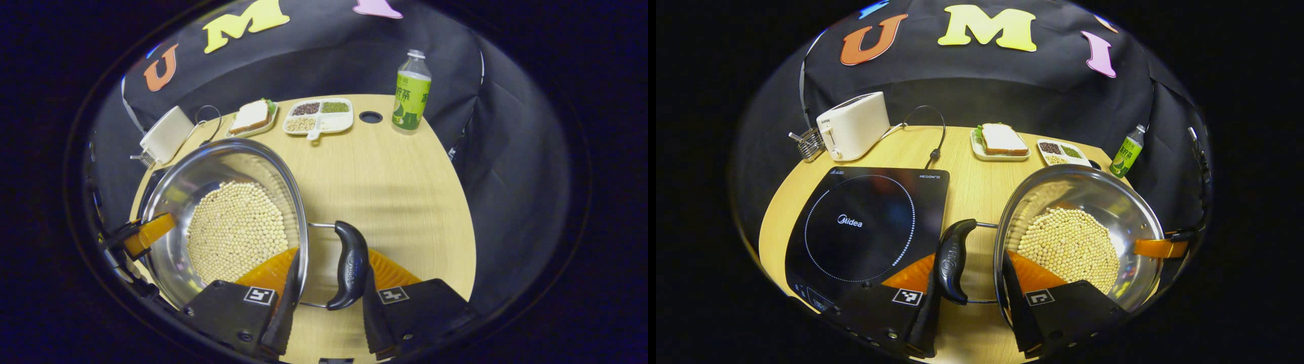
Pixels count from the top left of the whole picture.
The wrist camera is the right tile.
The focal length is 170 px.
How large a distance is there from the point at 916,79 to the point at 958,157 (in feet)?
1.237

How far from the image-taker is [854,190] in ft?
0.646

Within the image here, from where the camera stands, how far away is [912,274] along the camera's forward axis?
9.0 cm

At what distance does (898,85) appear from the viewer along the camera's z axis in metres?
0.411

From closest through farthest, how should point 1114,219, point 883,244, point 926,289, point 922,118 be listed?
point 926,289
point 883,244
point 1114,219
point 922,118

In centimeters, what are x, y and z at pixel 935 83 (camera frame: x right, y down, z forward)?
(-14.7, -39.0, 42.5)

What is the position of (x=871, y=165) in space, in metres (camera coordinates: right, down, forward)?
(-0.251, -0.053, 0.317)

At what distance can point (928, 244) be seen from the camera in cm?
15.9

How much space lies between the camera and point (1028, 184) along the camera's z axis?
0.519 ft

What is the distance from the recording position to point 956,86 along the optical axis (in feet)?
1.453

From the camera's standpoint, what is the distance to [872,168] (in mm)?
242

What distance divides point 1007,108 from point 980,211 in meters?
0.444

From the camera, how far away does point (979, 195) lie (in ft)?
0.941

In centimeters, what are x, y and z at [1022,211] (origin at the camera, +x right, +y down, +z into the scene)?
(4.9, 3.3, 17.5)

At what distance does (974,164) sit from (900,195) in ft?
0.614

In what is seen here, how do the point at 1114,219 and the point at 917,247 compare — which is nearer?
the point at 917,247

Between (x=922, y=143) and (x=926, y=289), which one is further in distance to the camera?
(x=922, y=143)

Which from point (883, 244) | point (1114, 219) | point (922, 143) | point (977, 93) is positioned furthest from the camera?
point (977, 93)

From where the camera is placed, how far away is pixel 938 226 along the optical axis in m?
0.179

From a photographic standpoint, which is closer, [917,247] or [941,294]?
[941,294]

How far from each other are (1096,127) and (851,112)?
2.765ft

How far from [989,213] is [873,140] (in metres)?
0.374

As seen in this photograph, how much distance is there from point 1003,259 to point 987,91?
1.797ft
